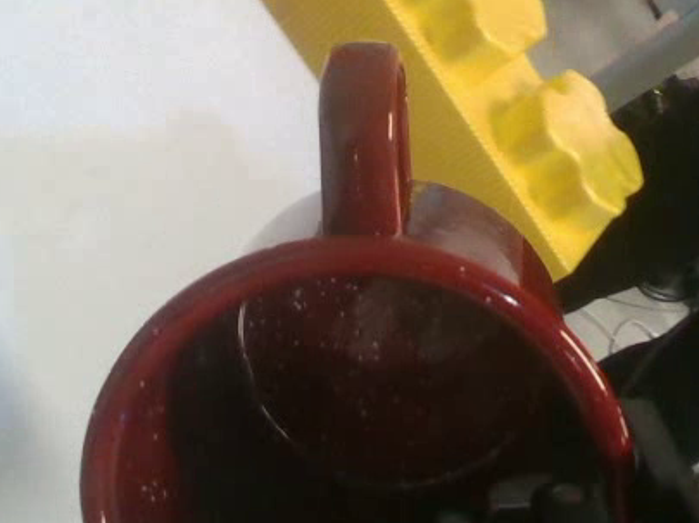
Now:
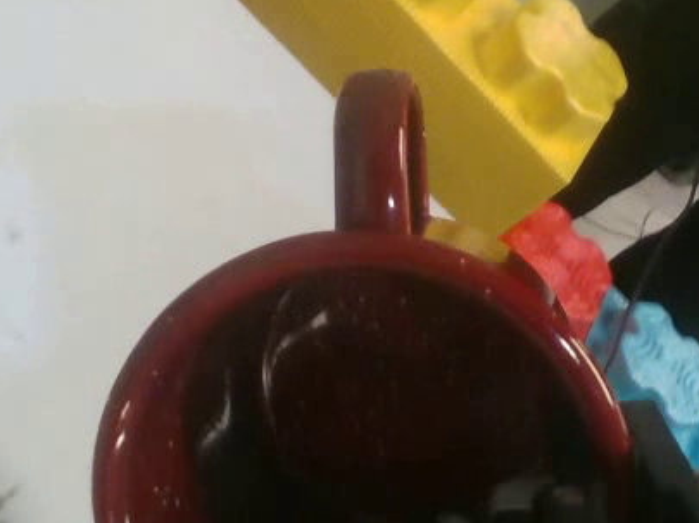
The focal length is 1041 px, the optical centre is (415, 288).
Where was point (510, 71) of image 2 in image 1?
[526, 146]
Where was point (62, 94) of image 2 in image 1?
[57, 69]
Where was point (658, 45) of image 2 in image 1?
[675, 149]
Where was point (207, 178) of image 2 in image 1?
[203, 193]
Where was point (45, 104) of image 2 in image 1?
[35, 76]
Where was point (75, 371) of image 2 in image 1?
[12, 386]
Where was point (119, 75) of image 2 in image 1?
[125, 62]
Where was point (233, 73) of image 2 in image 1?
[250, 85]
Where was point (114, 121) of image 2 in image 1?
[110, 110]
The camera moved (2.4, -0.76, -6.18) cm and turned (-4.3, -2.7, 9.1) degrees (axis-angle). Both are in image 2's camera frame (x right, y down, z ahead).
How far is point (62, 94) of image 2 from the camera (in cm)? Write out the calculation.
Same point in image 1: (57, 69)
Lens distortion: small
Corrected for the turn = (57, 69) rotated by (4.3, 2.7, -9.1) degrees = (69, 47)
Parallax in y = 47 − 94 = -47 px
Pixels from centre = 47 − 288 = -241 px
Depth = (focal length × move down − pixels from centre × move ahead) ÷ parallax = (1041 × (-0.76) − (-241) × (-6.18)) ÷ (-47) = (-791.16 − 1489.38) ÷ (-47) = -2280.54 ÷ (-47) = 48.5 cm
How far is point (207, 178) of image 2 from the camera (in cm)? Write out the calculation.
Same point in image 1: (203, 193)
Lens distortion: small
Corrected for the turn = (203, 193) rotated by (4.3, 2.7, -9.1) degrees = (233, 146)
Parallax in y = 146 − 178 = -32 px
Pixels from centre = 146 − 288 = -142 px
Depth = (focal length × move down − pixels from centre × move ahead) ÷ parallax = (1041 × (-0.76) − (-142) × (-6.18)) ÷ (-32) = (-791.16 − 877.56) ÷ (-32) = -1668.72 ÷ (-32) = 52.1 cm
